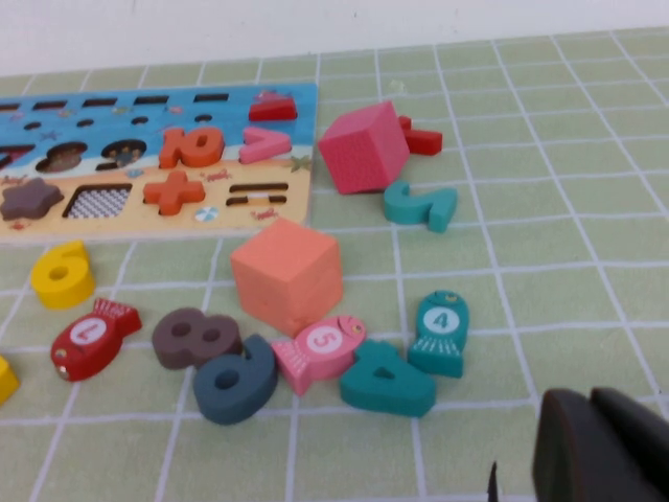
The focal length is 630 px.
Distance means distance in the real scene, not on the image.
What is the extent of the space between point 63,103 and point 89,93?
2.1cm

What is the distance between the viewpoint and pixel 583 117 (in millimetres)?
423

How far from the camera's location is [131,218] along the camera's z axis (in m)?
0.361

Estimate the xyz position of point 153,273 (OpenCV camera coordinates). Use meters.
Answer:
(-0.090, 0.008, 0.328)

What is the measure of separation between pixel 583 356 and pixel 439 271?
0.079 m

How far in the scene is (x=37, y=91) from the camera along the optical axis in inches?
20.07

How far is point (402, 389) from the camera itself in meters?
0.249

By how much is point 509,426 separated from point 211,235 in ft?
0.614

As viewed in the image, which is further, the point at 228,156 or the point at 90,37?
the point at 90,37

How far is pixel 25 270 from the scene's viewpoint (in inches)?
13.21

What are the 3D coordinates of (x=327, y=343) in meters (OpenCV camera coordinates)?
(0.001, 0.036, 0.270)

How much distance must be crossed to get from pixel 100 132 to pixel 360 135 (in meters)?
0.199

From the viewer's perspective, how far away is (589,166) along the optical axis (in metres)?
0.380

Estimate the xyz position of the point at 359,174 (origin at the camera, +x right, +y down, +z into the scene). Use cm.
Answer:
(1.9, -4.8, 36.0)

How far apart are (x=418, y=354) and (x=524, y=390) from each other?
4.5 centimetres

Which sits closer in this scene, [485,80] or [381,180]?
[381,180]

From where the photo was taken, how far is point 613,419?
9.8cm

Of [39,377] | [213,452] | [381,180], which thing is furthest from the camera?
[381,180]

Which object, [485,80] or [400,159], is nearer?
[400,159]

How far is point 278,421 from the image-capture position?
0.254 meters

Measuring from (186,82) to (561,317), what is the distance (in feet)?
1.157

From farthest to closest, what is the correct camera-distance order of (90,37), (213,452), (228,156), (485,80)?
(90,37) → (485,80) → (228,156) → (213,452)

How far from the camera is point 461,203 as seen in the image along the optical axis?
361 millimetres
